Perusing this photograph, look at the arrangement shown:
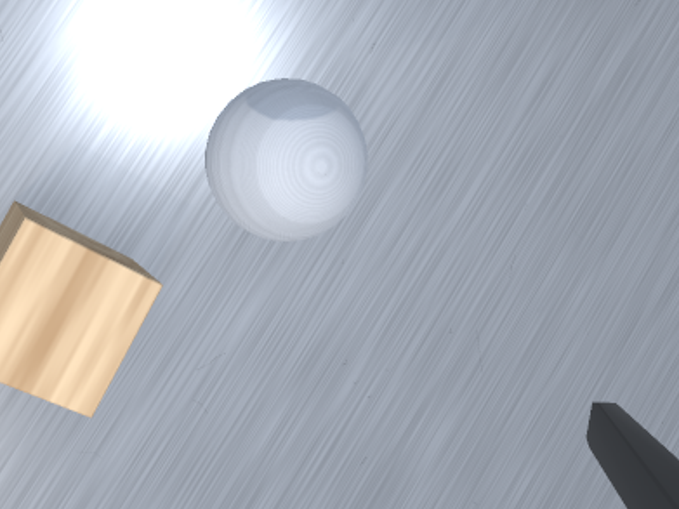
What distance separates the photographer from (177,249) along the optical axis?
0.281 m

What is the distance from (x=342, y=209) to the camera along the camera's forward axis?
10.00 inches

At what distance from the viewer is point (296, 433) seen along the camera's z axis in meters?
0.318

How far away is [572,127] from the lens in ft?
1.176

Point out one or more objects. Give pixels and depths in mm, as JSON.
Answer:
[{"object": "ball", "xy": [285, 160], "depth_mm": 236}, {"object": "cube", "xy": [49, 311], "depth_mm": 218}]

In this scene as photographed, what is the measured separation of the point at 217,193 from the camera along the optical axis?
252 mm

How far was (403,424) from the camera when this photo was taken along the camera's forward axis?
0.343m
